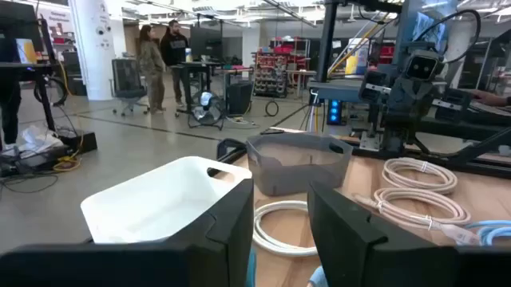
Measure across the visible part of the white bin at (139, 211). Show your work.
Real size ≈ 21.9 cm
Edge pixels: (91, 232), (244, 168)
Size in pixels = √((244 − 91)² + (232 − 168)²) = 166 px
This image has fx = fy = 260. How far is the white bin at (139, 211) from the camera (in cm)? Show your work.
Distance from the camera = focal length × real size ÷ size in pixels = 260 × 21.9 ÷ 166 = 34.3 cm
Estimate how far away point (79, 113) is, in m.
4.561
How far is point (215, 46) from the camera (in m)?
4.744
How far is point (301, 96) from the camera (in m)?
5.859
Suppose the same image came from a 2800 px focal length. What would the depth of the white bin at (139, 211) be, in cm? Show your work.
Distance from the camera = focal length × real size ÷ size in pixels = 2800 × 21.9 ÷ 166 = 369.4 cm
